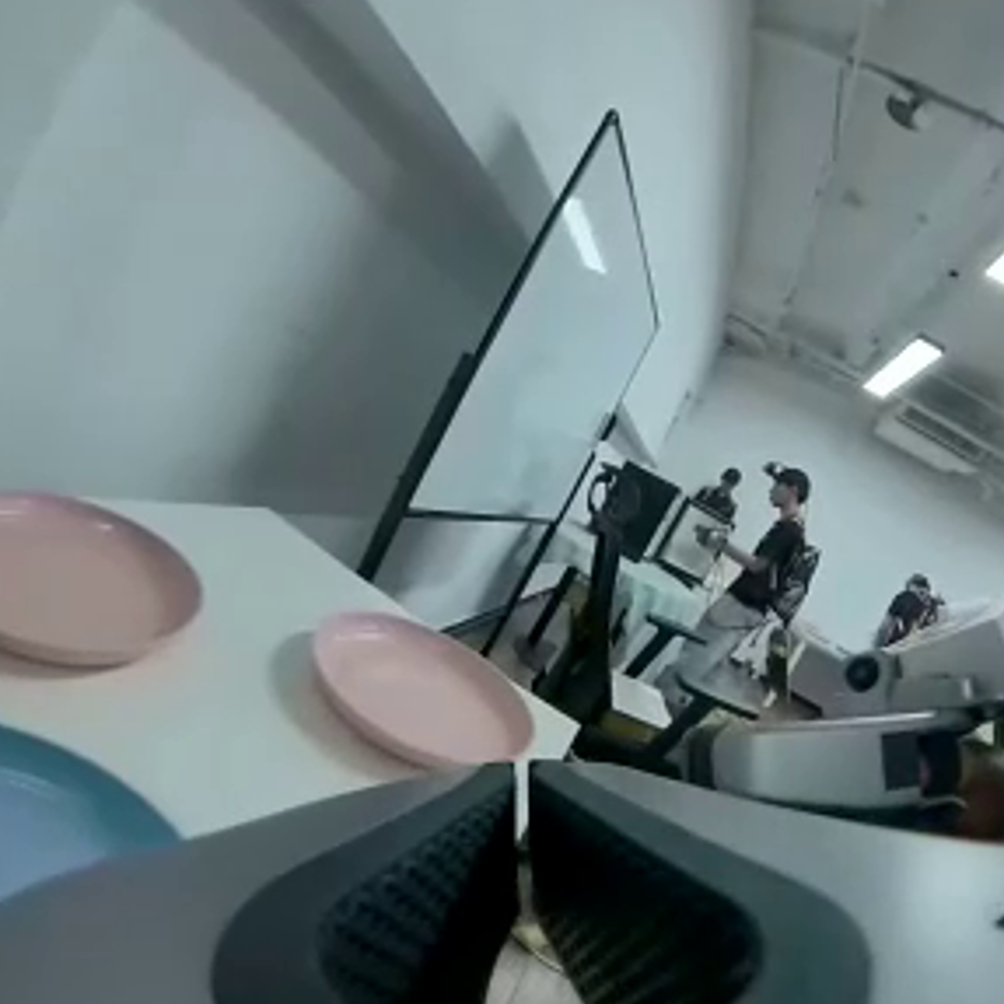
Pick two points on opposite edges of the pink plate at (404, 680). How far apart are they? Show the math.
True size ≈ 25.1 cm
Edges: (315, 642), (527, 748)
Size in the image = √((527 - 315)² + (748 - 642)²) = 237 px
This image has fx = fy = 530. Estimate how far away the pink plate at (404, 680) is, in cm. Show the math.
Distance = focal length · true size / size in the image = 530 · 25.1 / 237 = 56.1 cm
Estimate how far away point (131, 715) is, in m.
0.316
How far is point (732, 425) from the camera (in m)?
4.833
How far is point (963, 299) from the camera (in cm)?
284.2
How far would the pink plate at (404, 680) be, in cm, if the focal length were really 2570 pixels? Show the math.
Distance = focal length · true size / size in the image = 2570 · 25.1 / 237 = 272.2 cm
